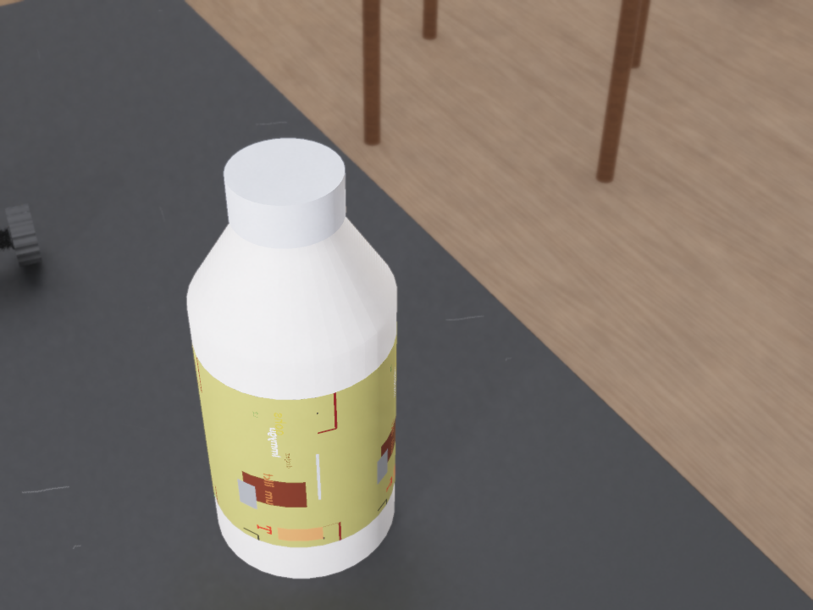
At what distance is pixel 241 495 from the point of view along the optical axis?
1.073 ft

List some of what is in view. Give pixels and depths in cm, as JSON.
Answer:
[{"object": "bottle", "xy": [296, 366], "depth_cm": 28.8}]

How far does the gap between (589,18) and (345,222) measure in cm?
201.5

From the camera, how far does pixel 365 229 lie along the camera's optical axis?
48.0 centimetres

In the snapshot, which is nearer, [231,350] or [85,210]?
[231,350]

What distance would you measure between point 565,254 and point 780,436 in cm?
41.6

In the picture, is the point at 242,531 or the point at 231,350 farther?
the point at 242,531

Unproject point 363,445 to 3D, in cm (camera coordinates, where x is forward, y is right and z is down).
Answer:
(31.8, -1.2, 3.9)

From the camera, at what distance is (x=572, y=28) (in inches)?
85.39

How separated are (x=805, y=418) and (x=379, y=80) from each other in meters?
0.82

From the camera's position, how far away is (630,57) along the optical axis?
5.360ft

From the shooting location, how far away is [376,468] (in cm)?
33.0

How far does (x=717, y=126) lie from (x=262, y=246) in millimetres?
1739

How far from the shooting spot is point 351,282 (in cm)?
29.1

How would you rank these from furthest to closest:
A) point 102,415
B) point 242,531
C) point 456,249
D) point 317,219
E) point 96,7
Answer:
point 456,249 → point 96,7 → point 102,415 → point 242,531 → point 317,219

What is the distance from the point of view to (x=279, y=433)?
11.95 inches

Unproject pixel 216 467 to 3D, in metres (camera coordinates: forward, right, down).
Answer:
(0.331, -0.055, 0.047)

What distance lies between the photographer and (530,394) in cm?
40.7
